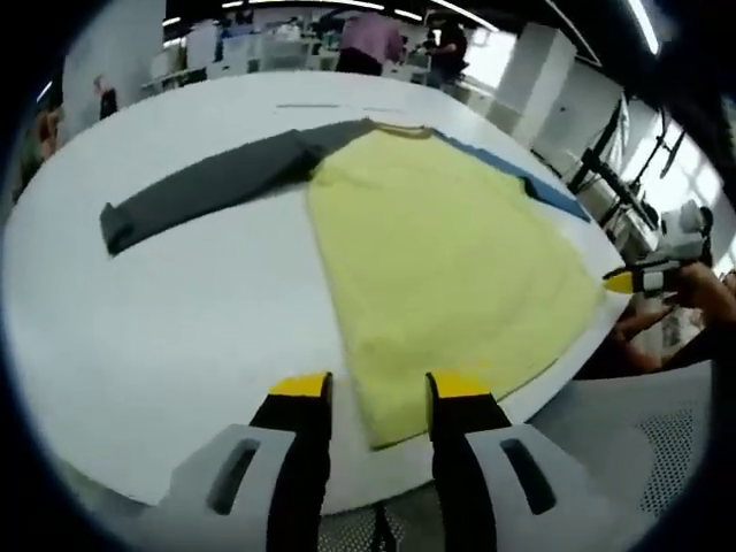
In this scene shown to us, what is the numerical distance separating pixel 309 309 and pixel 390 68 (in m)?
2.625

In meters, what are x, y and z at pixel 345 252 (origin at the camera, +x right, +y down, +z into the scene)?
(-0.025, -0.014, 0.188)

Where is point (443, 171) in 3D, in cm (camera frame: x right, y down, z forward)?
(9.1, -13.6, 30.9)

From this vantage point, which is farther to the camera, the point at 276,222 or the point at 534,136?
the point at 534,136

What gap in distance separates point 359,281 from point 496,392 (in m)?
0.130

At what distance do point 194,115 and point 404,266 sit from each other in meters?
0.532

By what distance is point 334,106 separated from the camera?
0.417 m

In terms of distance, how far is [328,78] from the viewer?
632mm

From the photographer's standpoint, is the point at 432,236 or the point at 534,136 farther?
the point at 534,136

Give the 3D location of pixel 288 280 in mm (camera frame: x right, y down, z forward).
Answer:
(-63, 7, 163)

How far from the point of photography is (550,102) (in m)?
2.710

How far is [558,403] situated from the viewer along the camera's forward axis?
144 millimetres

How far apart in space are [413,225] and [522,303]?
12.9 centimetres

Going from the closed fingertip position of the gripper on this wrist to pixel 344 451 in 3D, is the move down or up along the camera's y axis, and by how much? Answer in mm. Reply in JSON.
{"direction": "down", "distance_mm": 48}

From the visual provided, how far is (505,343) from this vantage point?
0.171 meters

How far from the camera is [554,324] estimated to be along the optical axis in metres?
0.195

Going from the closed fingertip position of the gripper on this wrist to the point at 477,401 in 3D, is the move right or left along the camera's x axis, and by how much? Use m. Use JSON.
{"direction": "right", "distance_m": 0.041}

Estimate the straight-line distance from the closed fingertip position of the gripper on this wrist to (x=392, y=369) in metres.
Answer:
0.023

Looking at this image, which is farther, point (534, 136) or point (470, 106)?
point (534, 136)

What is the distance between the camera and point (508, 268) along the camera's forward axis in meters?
0.225

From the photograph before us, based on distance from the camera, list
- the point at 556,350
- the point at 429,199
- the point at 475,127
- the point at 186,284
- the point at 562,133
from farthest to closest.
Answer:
1. the point at 562,133
2. the point at 475,127
3. the point at 429,199
4. the point at 556,350
5. the point at 186,284

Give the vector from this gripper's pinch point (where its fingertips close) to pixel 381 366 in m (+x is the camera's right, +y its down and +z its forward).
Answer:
(0.005, 0.008, 0.017)

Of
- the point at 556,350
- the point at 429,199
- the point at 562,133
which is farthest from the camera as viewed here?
the point at 562,133

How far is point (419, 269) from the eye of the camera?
7.64 inches

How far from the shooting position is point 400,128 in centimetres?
38.5

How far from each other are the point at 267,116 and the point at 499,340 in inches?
18.45

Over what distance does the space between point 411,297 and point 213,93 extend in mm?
758
